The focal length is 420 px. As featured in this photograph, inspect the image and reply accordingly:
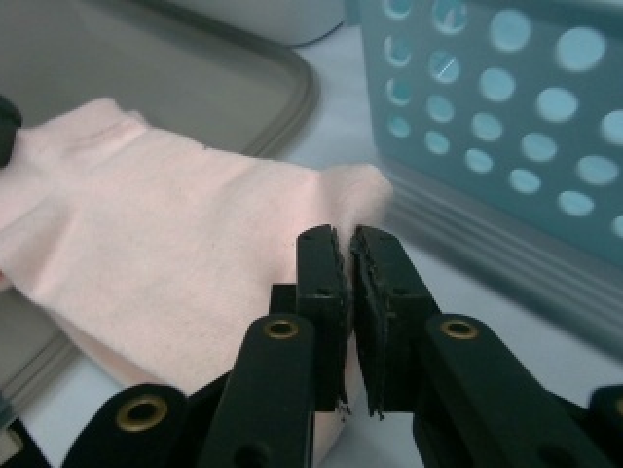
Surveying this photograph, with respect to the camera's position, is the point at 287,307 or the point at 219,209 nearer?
the point at 287,307

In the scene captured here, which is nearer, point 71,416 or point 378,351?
point 378,351

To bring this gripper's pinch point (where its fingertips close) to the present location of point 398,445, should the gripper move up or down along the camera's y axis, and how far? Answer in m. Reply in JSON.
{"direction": "down", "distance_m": 0.052}

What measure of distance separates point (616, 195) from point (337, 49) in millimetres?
145

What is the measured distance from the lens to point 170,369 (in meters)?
0.105

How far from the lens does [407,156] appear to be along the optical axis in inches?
6.26

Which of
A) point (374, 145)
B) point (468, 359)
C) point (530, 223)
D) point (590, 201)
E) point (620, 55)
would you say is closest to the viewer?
point (468, 359)

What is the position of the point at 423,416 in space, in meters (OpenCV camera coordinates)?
(0.018, 0.030, 0.069)

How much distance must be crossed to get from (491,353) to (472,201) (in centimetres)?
10.1

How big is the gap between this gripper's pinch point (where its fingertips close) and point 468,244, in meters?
0.057

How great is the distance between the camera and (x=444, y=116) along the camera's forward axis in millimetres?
130

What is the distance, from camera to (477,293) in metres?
0.136

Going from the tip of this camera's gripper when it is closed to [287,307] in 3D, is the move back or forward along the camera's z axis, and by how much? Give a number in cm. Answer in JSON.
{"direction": "back", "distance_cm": 3.3}

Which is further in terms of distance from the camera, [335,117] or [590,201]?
[335,117]

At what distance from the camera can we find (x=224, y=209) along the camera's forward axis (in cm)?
13.3

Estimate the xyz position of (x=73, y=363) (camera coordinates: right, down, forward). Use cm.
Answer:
(-8.3, 4.5, 14.4)

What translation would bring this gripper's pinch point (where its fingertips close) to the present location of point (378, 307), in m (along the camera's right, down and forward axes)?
(0.004, 0.006, -0.038)

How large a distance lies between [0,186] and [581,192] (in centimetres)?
20.3

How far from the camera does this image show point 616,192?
11.0 centimetres

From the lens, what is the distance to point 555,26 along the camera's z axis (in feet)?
0.287

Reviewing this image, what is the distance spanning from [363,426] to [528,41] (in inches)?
4.13

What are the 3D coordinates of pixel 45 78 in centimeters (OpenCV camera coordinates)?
(-15.0, -8.8, 23.6)

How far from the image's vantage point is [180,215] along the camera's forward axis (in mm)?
139

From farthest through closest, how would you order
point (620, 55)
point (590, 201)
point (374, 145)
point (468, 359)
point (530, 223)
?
point (374, 145) → point (530, 223) → point (590, 201) → point (620, 55) → point (468, 359)

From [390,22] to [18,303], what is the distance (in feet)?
0.537

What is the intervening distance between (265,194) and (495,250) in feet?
0.259

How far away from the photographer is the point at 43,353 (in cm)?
14.6
